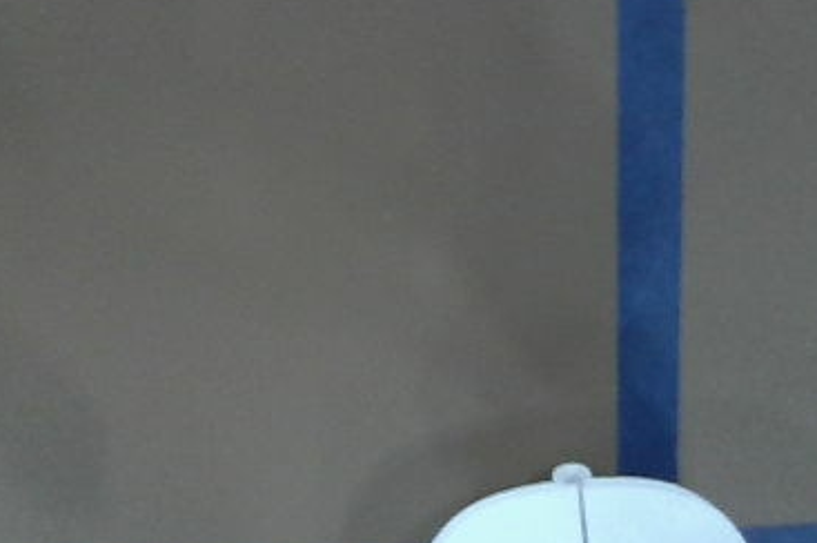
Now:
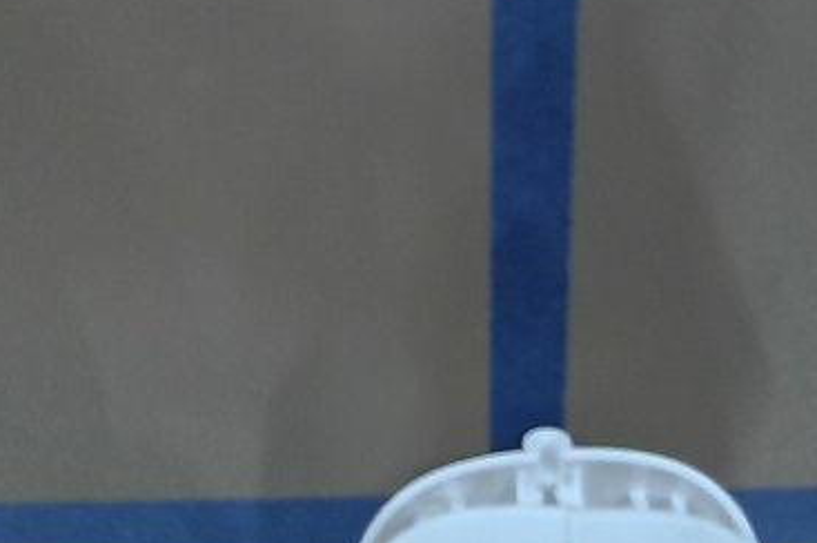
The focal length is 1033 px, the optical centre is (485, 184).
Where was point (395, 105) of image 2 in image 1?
[534, 221]
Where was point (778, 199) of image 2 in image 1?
out of view
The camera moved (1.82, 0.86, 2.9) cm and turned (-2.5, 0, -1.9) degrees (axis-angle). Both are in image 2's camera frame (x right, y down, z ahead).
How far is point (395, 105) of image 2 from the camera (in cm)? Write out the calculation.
Match in image 1: (534, 221)
Lens distortion: small
With the camera's turn undone = (534, 221) rotated by (2.5, 0, 1.9) degrees = (533, 178)
Shift in x = 533 − 395 = 138 px
Pixels from centre = 533 − 485 = 48 px
Depth = (focal length × move right − pixels from centre × move ahead) ÷ shift = (1033 × 1.82 − 48 × 2.9) ÷ 138 = (1880.06 − 139.2) ÷ 138 = 1740.86 ÷ 138 = 12.6 cm
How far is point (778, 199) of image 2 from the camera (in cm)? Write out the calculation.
Match in image 1: out of view, so can't triangulate
Estimated depth ≈ 13.1 cm
